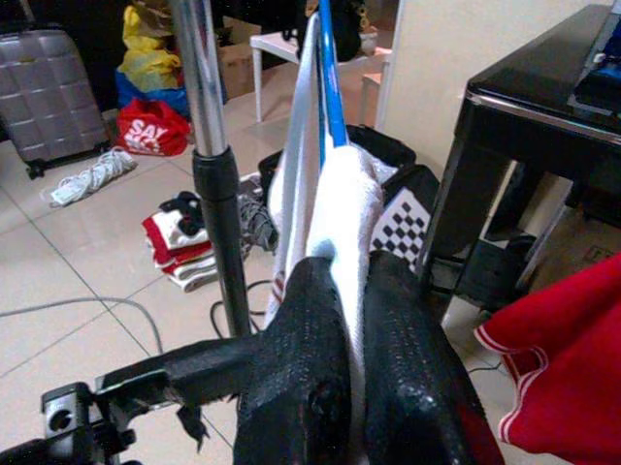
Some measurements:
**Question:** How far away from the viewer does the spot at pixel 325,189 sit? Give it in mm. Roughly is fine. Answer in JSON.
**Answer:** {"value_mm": 93}

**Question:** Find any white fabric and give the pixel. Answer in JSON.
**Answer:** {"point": [349, 194]}

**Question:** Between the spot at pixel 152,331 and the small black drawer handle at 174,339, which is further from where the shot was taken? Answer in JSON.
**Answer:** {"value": null}

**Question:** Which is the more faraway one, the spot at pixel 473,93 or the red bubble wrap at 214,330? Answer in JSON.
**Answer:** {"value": null}

